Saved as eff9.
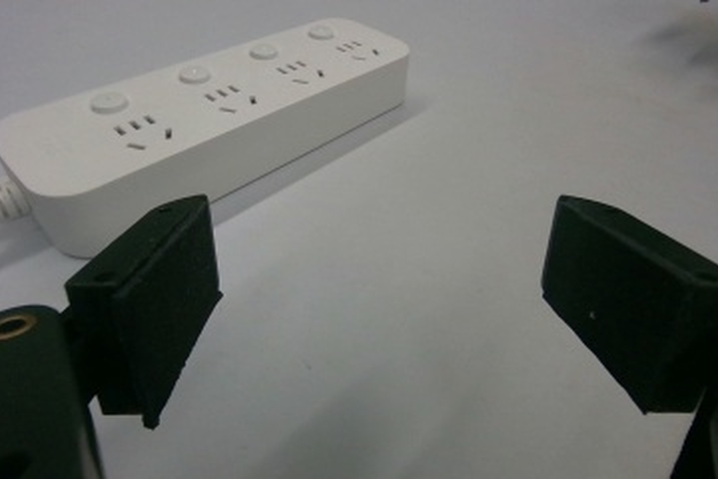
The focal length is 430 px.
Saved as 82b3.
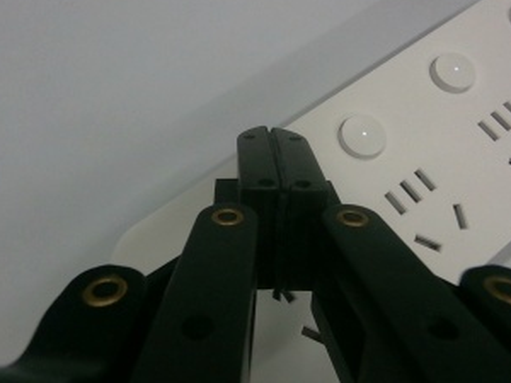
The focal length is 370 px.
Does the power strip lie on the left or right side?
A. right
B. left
A. right

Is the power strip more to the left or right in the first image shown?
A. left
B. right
A. left

